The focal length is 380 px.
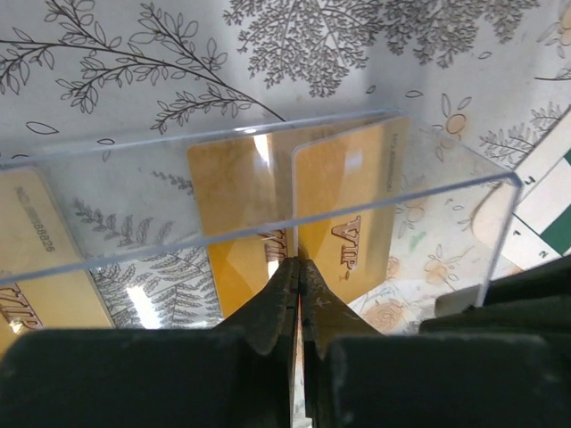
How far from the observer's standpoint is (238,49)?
0.124m

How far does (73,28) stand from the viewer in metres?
0.110

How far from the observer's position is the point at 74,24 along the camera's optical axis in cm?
10.9

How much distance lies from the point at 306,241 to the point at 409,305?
0.107 meters

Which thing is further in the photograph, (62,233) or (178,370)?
(62,233)

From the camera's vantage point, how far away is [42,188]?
130 millimetres

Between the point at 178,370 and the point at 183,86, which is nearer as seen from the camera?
the point at 178,370

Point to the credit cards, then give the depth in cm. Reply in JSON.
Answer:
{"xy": [349, 178], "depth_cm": 14.8}

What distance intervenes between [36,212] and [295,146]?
92mm

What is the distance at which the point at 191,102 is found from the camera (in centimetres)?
12.9

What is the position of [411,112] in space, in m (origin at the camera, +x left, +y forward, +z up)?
(-0.051, 0.153, 0.041)

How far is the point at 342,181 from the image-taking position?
0.148 metres

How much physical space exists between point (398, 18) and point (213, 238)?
103 mm

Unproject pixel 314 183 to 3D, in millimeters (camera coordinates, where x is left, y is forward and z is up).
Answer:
(-11, 145, 12)

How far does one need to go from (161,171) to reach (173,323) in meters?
0.076

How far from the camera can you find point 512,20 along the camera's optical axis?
0.471 feet

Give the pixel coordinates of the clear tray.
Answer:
(147, 218)

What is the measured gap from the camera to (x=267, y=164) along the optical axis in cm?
14.3
